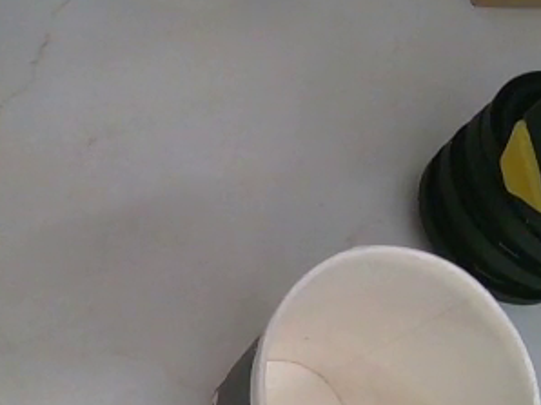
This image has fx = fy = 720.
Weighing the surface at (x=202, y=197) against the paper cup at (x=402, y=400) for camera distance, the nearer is the paper cup at (x=402, y=400).
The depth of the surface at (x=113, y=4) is 34.6 cm.
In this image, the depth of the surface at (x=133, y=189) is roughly 31.1 cm.
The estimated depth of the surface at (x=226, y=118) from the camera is 34.1 cm.
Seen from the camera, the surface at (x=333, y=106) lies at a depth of 36.4 cm.
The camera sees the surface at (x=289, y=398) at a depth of 29.5 cm.
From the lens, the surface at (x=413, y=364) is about 24.9 cm away.
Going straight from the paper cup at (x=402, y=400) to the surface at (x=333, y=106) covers 16.0 cm.
